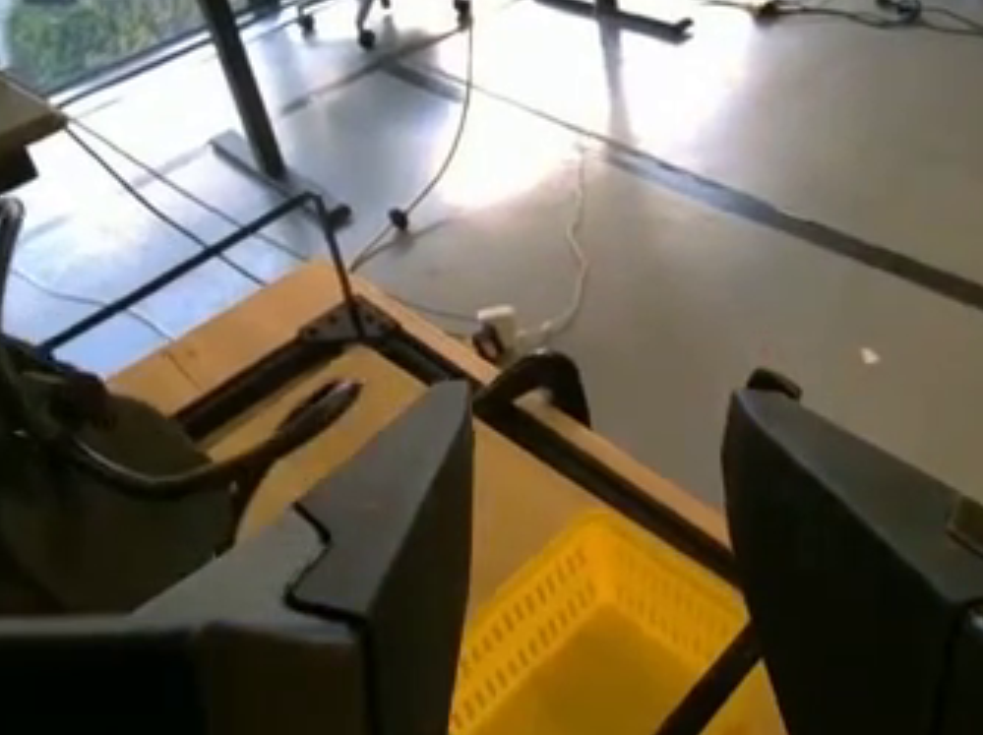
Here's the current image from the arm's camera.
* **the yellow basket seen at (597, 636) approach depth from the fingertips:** 301mm
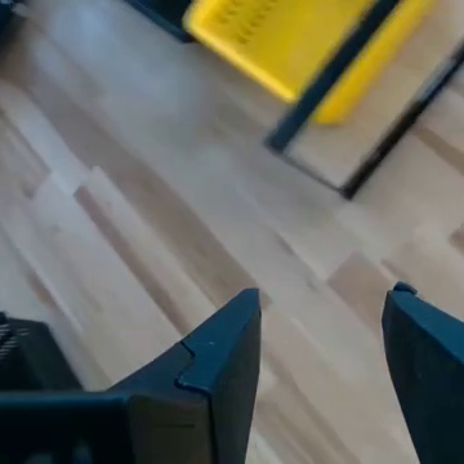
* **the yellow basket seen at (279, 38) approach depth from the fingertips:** 264mm
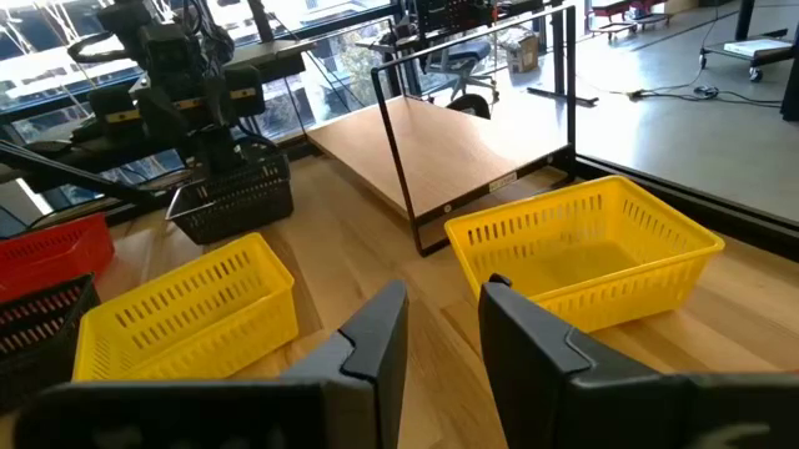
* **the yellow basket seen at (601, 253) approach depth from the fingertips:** 218mm
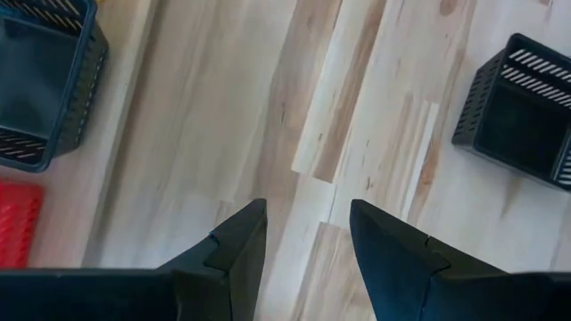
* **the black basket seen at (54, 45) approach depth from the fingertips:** 152mm
